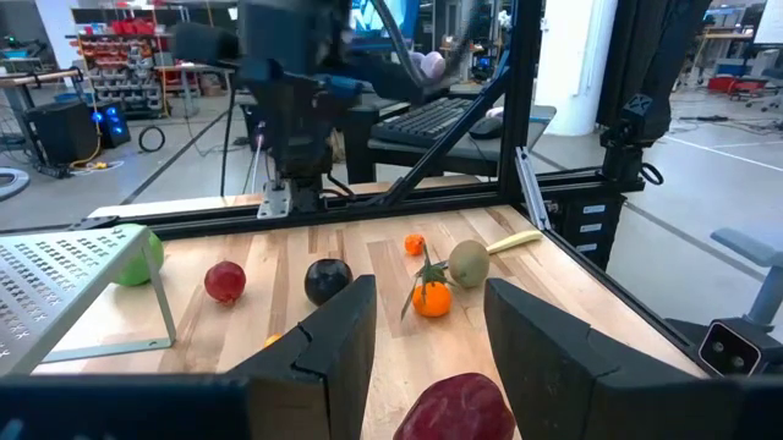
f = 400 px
[request] Tell me if the brown kiwi-like fruit at (469, 258) would slide into a 1 inch opening without touching the sides. Write 1 for yes and 0 for no.
[reply] 0
[request] Based on this photo, what's the distance between the maroon fruit at (224, 280) and the brown kiwi-like fruit at (469, 258)? Tell me briefly.
[reply] Straight line: 11.6 inches.
[request] Guess how far the maroon fruit at (224, 280) is from the lens. Tell me briefly.
[reply] About 18.4 inches.
